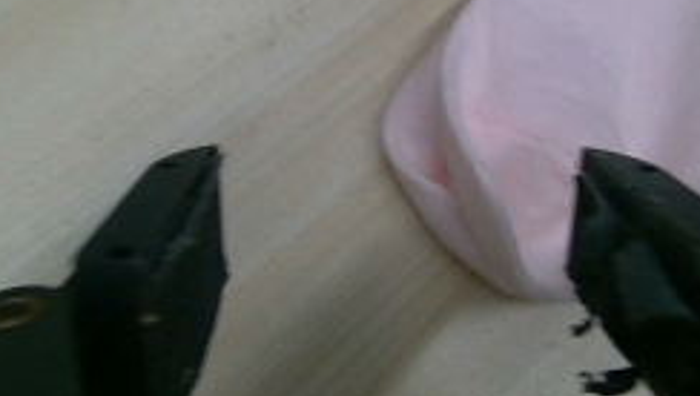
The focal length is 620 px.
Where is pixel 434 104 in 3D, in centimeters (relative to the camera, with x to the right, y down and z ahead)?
(2.0, -2.2, 14.8)

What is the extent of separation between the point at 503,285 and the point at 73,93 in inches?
4.18

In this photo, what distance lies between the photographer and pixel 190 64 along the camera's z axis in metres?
0.146

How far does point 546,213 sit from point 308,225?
0.173 ft

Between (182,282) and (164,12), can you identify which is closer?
(182,282)

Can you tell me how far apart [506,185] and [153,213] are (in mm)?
87

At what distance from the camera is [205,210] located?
0.291ft

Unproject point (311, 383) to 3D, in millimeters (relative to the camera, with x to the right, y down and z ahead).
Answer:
(-8, 38, 131)

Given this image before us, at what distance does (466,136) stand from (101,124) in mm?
82

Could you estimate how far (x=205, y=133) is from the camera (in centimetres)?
14.2

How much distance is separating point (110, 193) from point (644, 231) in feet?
0.345

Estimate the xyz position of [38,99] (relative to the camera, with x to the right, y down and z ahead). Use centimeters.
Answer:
(-7.0, -2.2, 13.8)

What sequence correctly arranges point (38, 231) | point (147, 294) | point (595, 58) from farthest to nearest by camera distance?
point (595, 58) → point (38, 231) → point (147, 294)

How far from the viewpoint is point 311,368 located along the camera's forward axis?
0.431ft

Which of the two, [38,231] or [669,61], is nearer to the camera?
[38,231]

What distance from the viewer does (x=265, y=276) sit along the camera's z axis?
0.135 m

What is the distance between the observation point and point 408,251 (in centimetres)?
14.1

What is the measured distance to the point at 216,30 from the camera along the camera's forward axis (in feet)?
0.489

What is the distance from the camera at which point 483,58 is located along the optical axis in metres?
0.150

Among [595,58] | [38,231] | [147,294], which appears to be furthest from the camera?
[595,58]

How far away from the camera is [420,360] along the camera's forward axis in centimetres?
13.5
